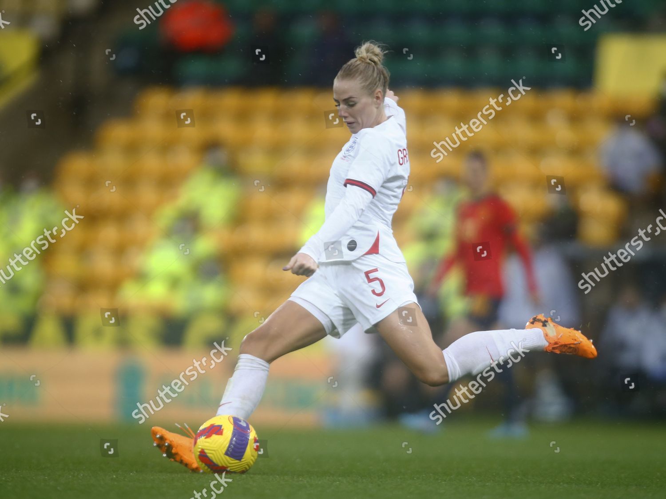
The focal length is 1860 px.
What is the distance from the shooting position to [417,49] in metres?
23.0

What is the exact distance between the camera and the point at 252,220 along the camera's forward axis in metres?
19.8

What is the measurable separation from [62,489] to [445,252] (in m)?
9.57

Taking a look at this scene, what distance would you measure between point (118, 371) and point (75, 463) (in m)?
6.37

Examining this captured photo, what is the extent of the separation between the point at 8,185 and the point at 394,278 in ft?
42.2

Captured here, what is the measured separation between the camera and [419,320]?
26.9 ft

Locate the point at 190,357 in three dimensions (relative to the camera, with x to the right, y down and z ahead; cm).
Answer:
(-120, 92, 1571)

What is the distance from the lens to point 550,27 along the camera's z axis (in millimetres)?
23062

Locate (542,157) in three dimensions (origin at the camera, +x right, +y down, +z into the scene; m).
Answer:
(2.34, -1.03, 20.72)

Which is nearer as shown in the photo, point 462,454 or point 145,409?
point 462,454

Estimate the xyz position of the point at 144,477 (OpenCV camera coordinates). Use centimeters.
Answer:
(-83, 101, 818)

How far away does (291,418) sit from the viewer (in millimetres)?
15547

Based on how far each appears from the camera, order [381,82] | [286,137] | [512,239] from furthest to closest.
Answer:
[286,137] > [512,239] > [381,82]

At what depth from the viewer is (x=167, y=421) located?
15.2 meters

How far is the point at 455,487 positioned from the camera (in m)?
7.80

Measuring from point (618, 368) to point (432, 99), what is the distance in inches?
262

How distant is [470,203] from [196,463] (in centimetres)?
620

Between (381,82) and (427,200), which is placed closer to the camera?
(381,82)

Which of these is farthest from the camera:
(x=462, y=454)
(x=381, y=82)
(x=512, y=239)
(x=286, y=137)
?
(x=286, y=137)

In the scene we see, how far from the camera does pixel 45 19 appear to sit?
2445 cm

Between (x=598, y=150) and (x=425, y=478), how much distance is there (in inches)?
495

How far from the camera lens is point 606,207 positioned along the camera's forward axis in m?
19.5

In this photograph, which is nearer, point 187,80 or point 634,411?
point 634,411
